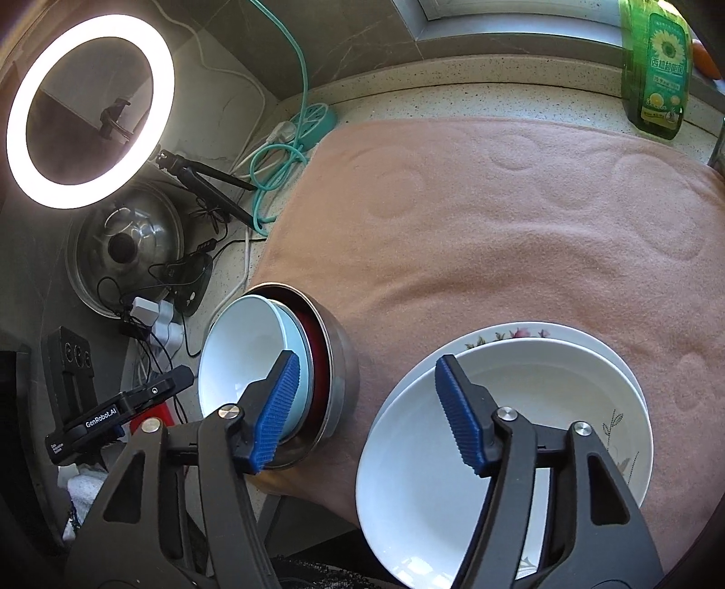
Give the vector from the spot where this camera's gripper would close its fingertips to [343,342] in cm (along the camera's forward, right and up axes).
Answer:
(5.4, -1.4, 0.0)

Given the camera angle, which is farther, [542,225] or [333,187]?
[333,187]

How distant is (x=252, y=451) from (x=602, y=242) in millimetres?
248

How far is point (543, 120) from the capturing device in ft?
0.71

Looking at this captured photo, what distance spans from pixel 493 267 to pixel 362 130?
262 mm

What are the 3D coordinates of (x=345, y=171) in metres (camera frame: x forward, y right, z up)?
(0.319, -0.021, 0.140)

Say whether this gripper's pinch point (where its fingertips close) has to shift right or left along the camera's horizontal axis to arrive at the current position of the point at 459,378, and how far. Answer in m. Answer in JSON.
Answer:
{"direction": "right", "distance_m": 0.035}

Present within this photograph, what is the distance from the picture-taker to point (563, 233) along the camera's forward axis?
17.5 centimetres

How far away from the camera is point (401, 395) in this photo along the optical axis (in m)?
0.15

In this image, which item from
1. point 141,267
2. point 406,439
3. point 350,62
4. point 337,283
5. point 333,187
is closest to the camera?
point 406,439

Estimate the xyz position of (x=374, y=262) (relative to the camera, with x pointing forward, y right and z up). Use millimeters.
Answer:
(254, 11, 22)

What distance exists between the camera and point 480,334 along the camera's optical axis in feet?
0.54

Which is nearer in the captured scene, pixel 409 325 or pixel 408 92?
pixel 409 325

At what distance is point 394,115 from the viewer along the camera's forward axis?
1.232 ft

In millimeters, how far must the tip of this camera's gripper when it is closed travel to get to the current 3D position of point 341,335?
63

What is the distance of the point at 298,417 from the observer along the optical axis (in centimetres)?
15.4

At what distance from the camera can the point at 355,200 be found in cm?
29.4

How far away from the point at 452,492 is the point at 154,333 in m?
0.53

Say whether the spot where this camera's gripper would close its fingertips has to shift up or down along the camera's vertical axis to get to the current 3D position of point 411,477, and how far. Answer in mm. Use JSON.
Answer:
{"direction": "down", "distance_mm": 87}

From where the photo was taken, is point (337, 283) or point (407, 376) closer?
point (407, 376)

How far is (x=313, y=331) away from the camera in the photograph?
173mm

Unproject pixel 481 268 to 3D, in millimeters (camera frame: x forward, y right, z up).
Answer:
(202, 91, 14)

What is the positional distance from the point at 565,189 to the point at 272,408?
0.26 meters

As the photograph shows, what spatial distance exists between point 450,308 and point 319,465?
18.1 centimetres

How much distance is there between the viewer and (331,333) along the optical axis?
0.560 feet

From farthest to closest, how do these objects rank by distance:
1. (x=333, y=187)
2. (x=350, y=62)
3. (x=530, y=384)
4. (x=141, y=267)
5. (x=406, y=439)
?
(x=141, y=267) > (x=350, y=62) > (x=333, y=187) > (x=406, y=439) > (x=530, y=384)

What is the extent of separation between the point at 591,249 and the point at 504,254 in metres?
0.07
